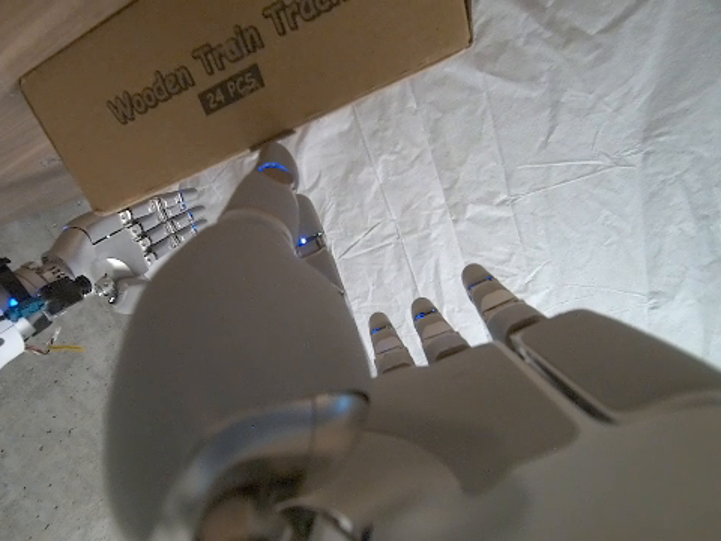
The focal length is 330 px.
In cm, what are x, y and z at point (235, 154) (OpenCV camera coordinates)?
(-6.2, -5.2, 15.9)

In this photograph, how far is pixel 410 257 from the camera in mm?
805

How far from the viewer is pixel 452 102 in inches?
25.99

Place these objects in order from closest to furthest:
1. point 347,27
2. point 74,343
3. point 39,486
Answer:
point 347,27 → point 39,486 → point 74,343

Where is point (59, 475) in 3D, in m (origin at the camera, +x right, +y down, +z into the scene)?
(-0.643, 0.402, 0.632)

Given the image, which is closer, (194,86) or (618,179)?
(194,86)

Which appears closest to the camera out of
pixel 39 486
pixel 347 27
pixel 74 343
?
pixel 347 27

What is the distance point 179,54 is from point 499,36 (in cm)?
62.5

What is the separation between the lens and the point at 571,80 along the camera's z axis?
0.612m

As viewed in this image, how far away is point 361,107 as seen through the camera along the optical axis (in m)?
0.686

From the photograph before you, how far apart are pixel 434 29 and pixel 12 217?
2.626 feet

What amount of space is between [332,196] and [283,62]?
631 millimetres

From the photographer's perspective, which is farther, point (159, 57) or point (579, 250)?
point (579, 250)

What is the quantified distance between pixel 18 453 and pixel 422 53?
36.20 inches

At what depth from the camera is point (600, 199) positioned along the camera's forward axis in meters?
0.678

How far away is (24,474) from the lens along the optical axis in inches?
22.85

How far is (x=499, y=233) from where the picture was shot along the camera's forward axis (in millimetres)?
747

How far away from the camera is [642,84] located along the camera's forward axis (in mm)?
595

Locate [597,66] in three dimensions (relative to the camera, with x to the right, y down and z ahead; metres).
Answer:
(0.381, -0.303, 0.598)

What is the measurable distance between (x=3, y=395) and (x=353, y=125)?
85.4 cm

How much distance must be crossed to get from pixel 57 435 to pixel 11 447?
0.264 feet

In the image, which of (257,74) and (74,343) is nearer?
(257,74)

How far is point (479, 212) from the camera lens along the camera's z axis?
0.735 metres
